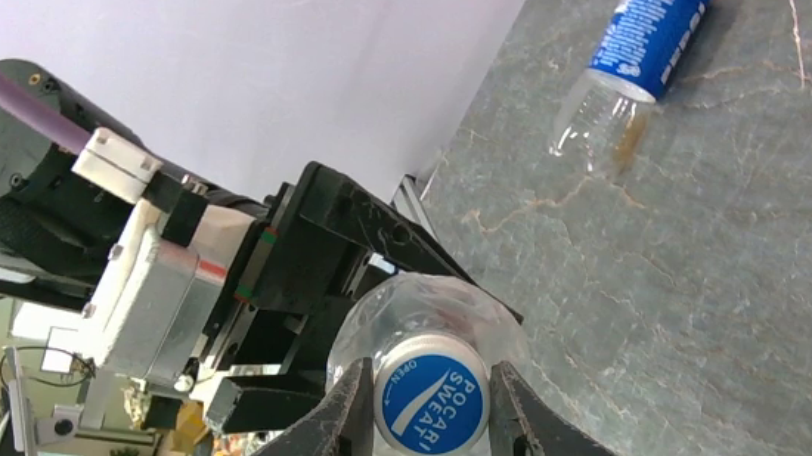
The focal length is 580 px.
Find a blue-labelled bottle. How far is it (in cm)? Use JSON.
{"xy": [600, 124], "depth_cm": 47.1}
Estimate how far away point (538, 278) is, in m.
0.494
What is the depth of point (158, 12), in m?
0.624
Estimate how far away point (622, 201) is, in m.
0.430
